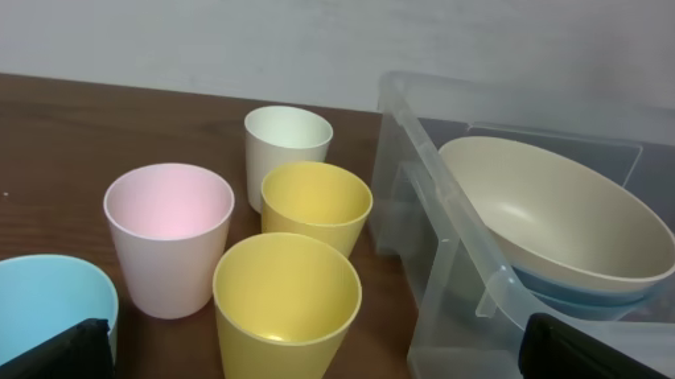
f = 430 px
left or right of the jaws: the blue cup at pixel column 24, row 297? left
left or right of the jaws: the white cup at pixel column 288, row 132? left
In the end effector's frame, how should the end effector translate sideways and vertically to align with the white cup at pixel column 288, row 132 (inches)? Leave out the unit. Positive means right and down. -0.7, 2.2
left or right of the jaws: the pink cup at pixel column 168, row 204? left
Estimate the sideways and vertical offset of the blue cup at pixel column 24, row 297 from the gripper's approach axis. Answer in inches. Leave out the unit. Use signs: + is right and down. -5.5, 2.7
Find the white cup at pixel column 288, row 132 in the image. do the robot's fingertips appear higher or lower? lower
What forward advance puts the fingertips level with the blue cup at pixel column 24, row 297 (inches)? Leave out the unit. 3.6
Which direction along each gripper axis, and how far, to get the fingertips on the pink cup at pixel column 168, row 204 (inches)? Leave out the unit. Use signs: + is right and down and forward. -3.8, 2.7, 7.4
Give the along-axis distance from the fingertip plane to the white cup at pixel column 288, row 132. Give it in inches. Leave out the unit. 11.9
